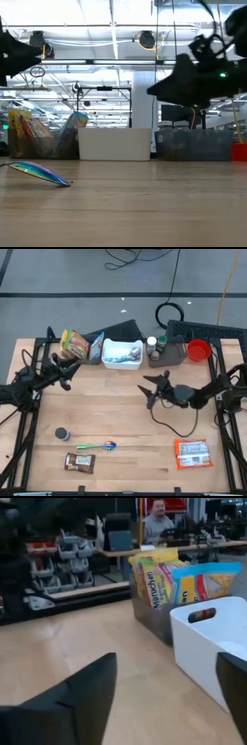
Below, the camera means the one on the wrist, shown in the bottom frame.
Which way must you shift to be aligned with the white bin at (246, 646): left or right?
Right
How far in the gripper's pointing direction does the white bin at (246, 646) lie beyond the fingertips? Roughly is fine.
9 inches
